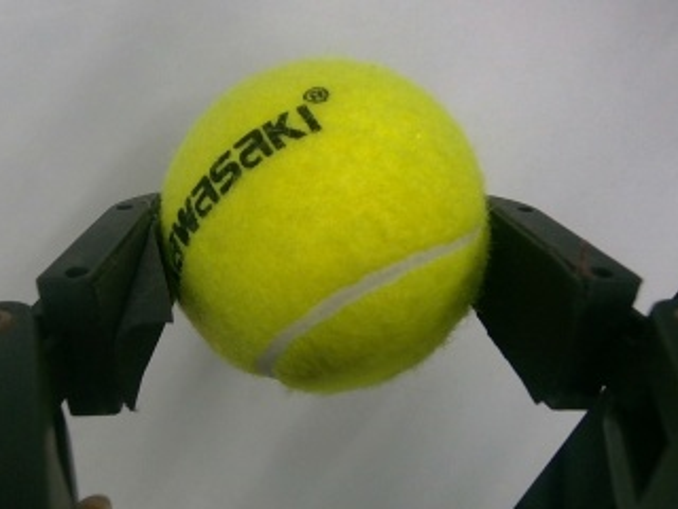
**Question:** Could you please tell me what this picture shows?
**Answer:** The picture shows a bright yellow-green tennis ball with black lettering between two dark gripper fingers, against a pale background.

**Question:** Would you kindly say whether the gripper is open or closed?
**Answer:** The gripper's fingers are apart, closed on an object between them.

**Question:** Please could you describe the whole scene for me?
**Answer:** A fuzzy yellow-green tennis ball, with black printed lettering and a curved white seam, sits between two dark gripper fingers that come in from the left and right. Behind it is a plain, pale grey-white surface with soft shading. A small tan or brownish object just peeks in at the bottom left edge.

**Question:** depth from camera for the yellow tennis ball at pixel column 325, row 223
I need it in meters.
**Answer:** about 0.064 m

